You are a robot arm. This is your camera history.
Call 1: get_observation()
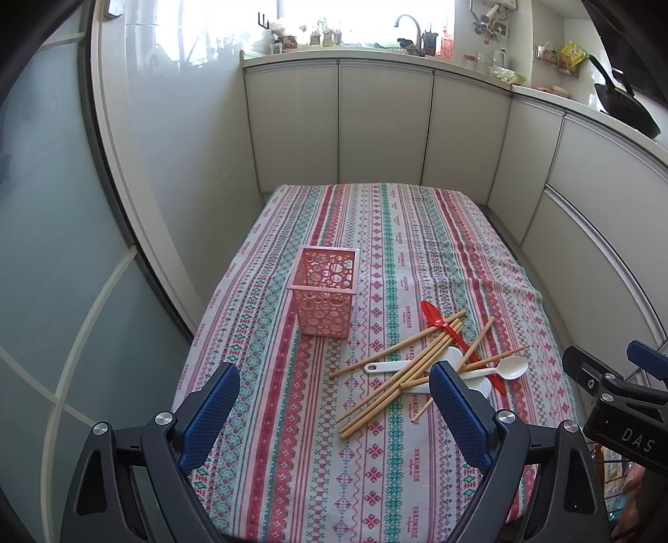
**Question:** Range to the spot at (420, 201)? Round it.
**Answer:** 64 cm.

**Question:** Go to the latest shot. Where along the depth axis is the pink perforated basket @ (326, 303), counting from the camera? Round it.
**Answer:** 30 cm.

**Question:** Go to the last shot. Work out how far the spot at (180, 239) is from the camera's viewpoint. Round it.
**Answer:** 59 cm.

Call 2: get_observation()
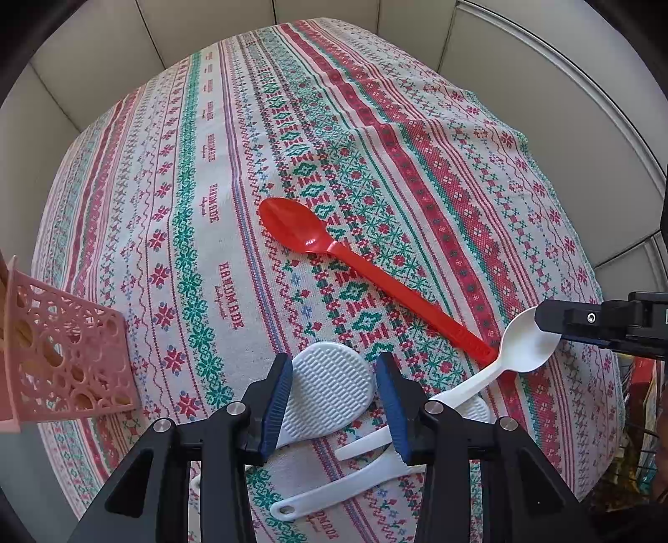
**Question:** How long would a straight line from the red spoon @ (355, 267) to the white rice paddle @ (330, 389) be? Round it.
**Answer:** 6 cm.

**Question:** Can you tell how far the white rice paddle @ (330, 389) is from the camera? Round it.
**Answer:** 12 cm.

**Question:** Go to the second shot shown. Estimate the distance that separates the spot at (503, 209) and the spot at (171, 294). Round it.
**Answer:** 24 cm.

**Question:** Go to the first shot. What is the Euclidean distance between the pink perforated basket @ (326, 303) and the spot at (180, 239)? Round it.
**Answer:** 53 cm.

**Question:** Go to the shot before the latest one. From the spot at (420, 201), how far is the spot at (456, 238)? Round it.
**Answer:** 17 cm.

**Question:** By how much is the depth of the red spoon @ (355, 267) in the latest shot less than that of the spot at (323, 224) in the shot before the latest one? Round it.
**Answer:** 41 cm.

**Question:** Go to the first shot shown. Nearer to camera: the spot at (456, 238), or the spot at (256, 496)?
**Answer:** The spot at (256, 496).

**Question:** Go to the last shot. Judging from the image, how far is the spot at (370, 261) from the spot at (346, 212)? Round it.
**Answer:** 3 cm.

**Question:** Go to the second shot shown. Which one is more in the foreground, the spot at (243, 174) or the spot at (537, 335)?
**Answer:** The spot at (537, 335).

